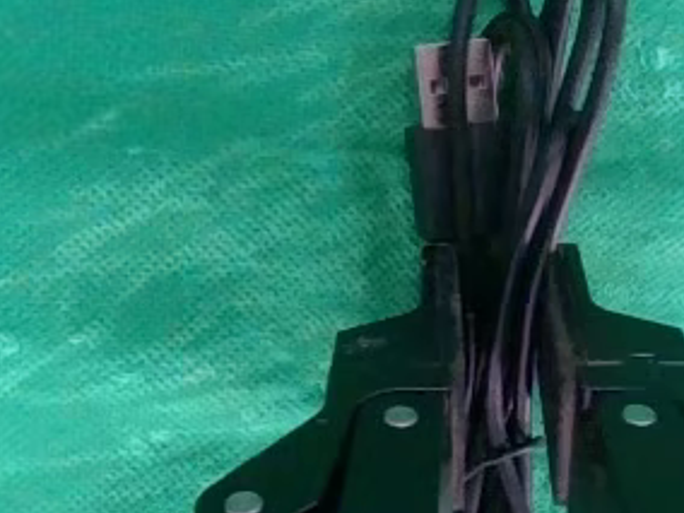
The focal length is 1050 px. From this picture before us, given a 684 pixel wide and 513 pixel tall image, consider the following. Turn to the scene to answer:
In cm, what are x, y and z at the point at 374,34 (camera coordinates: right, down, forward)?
(0.5, -3.3, 15.7)

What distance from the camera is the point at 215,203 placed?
0.521 feet

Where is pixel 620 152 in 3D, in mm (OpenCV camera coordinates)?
(45, -17, 166)

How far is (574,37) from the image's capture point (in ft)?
0.479

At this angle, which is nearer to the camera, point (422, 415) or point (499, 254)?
point (422, 415)

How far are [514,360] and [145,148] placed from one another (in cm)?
6.1

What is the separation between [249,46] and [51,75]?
28 mm

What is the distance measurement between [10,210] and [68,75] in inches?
0.83

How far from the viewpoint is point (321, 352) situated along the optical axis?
0.166 metres

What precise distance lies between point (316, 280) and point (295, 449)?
5.6cm

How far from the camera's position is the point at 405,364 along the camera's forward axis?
0.399ft

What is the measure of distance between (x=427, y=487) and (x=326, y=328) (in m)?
0.069

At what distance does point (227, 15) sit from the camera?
0.154 metres

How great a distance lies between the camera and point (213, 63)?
0.155m

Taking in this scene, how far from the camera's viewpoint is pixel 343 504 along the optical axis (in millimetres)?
97

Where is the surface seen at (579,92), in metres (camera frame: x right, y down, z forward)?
(0.033, -0.023, 0.145)

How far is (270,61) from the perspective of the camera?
0.156 m

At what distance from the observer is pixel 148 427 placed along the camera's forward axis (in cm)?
16.4

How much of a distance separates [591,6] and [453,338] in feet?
0.175
